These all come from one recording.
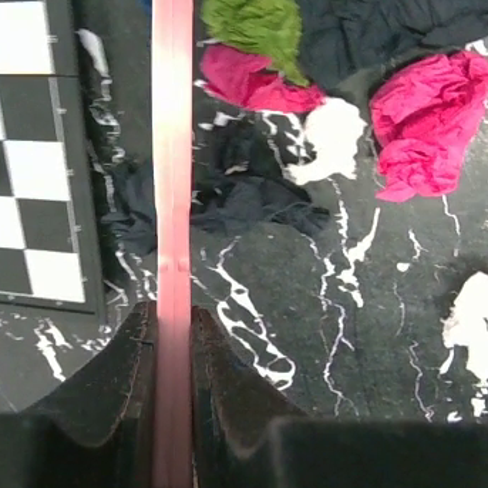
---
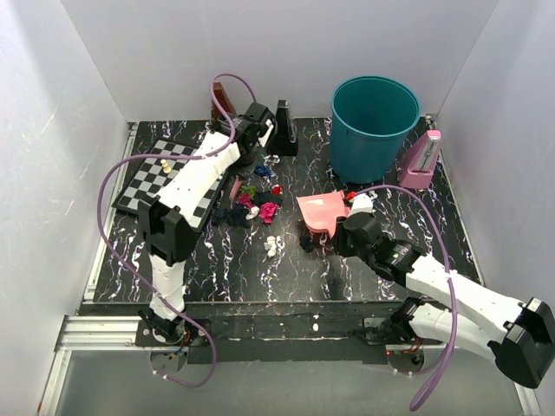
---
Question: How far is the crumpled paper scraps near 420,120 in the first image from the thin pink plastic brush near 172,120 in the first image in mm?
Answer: around 162 mm

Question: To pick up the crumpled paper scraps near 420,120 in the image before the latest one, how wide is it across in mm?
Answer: around 47 mm

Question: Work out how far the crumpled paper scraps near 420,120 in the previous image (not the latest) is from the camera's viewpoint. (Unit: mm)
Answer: around 251 mm

